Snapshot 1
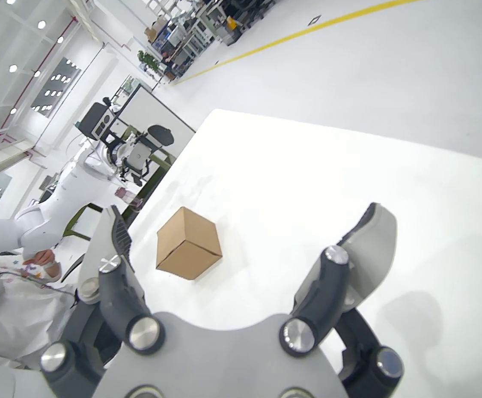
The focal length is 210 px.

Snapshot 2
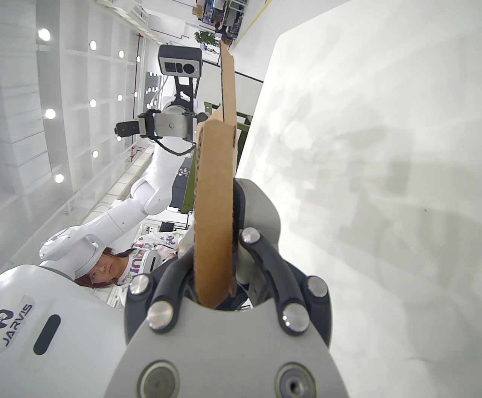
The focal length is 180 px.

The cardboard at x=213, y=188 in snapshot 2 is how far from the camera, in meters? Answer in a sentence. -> Along the camera's viewing axis, the cardboard at x=213, y=188 in snapshot 2 is 0.08 meters out.
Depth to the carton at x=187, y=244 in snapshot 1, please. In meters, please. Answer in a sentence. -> The scene depth at the carton at x=187, y=244 in snapshot 1 is 0.32 meters.
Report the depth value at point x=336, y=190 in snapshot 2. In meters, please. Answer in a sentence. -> From where the picture was taken, point x=336, y=190 in snapshot 2 is about 0.23 meters away.
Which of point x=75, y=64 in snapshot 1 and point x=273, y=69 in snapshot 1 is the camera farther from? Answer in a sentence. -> Comparing point x=273, y=69 in snapshot 1 and point x=75, y=64 in snapshot 1, the more distant object is point x=75, y=64 in snapshot 1.
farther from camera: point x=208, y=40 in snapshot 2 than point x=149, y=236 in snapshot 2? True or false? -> true
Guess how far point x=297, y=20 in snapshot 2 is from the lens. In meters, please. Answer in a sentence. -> The camera is separated from point x=297, y=20 in snapshot 2 by 1.62 meters.
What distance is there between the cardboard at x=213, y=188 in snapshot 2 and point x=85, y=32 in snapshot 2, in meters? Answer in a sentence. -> From the cardboard at x=213, y=188 in snapshot 2 to point x=85, y=32 in snapshot 2 it is 5.95 meters.
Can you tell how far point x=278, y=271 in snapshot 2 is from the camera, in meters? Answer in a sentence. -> The scene depth at point x=278, y=271 in snapshot 2 is 0.07 meters.
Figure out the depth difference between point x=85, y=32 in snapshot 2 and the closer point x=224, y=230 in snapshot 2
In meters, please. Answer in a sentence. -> Seen from the camera, point x=85, y=32 in snapshot 2 lies further off than point x=224, y=230 in snapshot 2 by about 3.53 meters.
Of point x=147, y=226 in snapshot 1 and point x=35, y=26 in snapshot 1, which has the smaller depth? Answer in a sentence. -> From the camera's viewpoint, the closer of point x=147, y=226 in snapshot 1 and point x=35, y=26 in snapshot 1 is point x=147, y=226 in snapshot 1.
